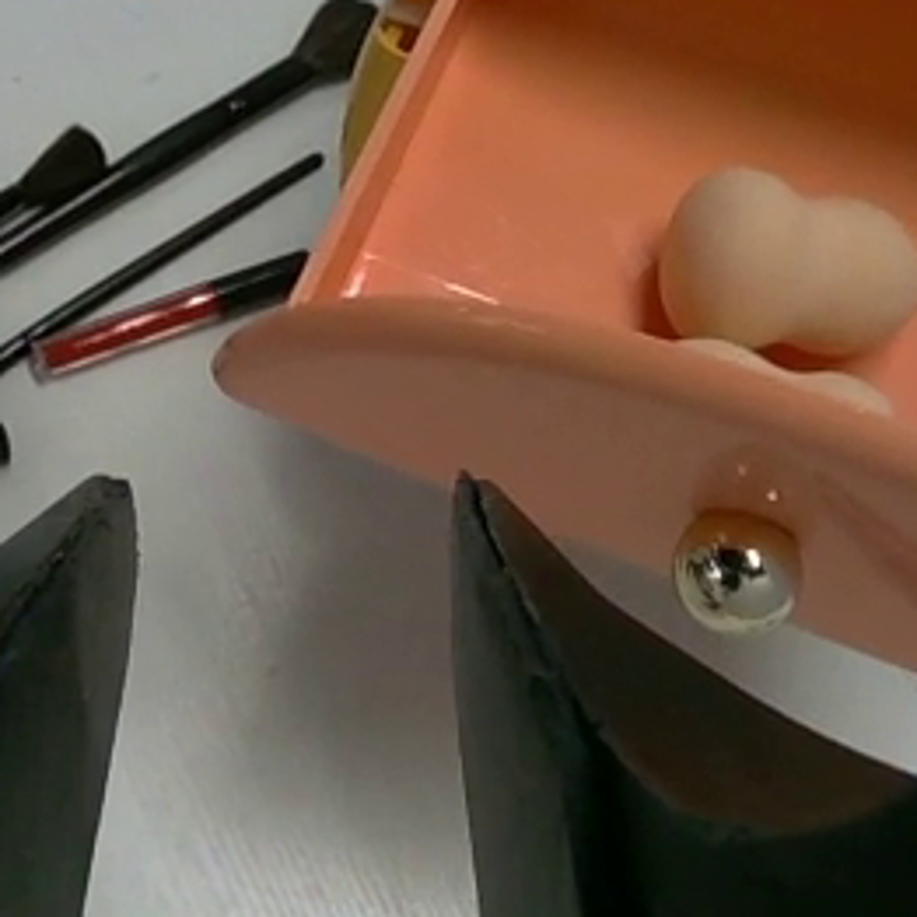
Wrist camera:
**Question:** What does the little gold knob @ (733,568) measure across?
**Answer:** roughly 22 millimetres

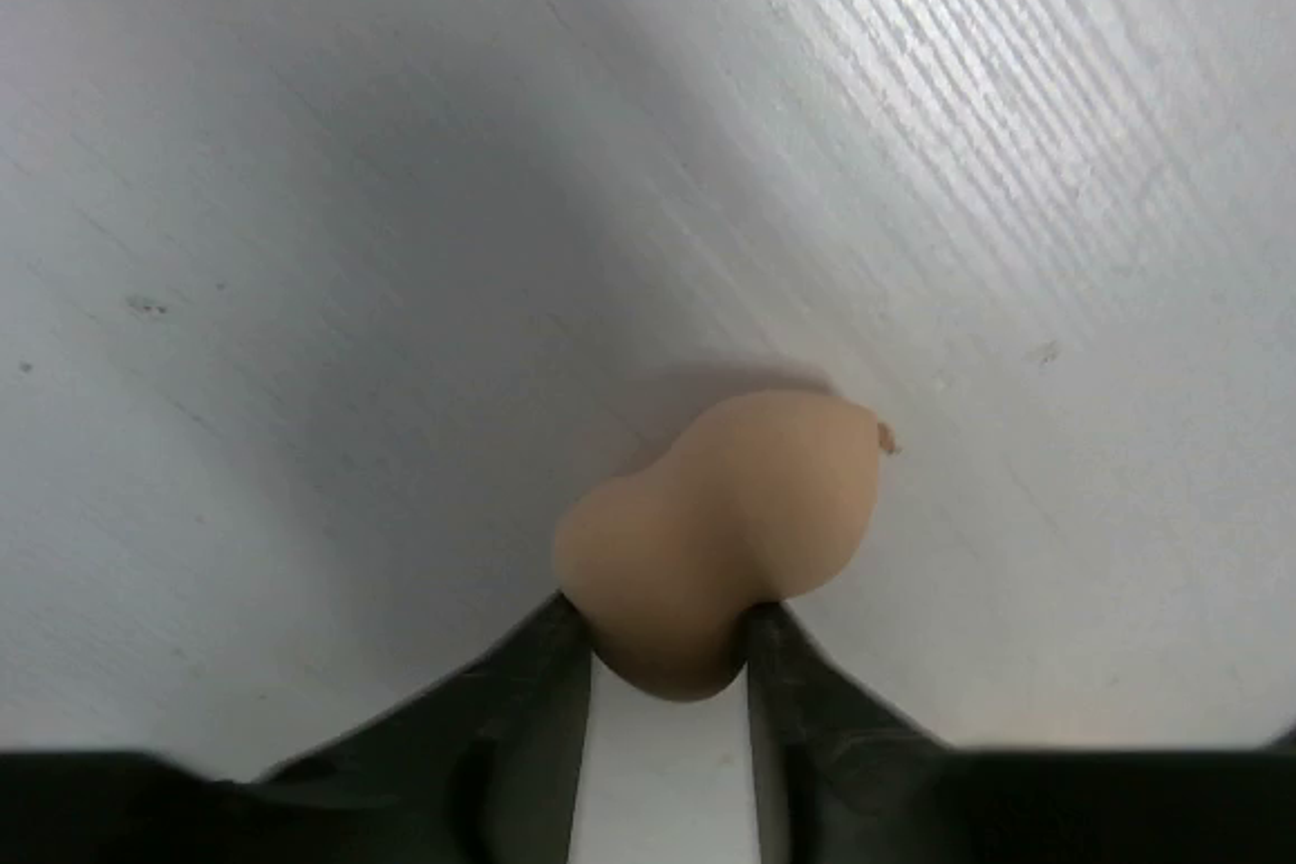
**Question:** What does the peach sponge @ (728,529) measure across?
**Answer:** roughly 29 millimetres

